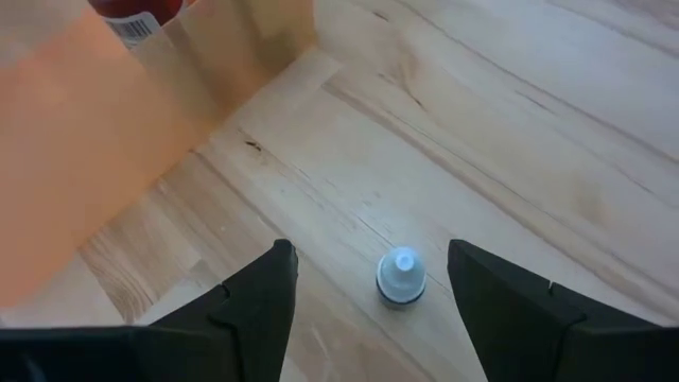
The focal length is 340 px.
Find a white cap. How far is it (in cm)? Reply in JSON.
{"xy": [401, 274], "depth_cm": 10.6}
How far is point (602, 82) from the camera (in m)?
0.180
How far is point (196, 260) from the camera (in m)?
0.166
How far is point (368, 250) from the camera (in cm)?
15.9
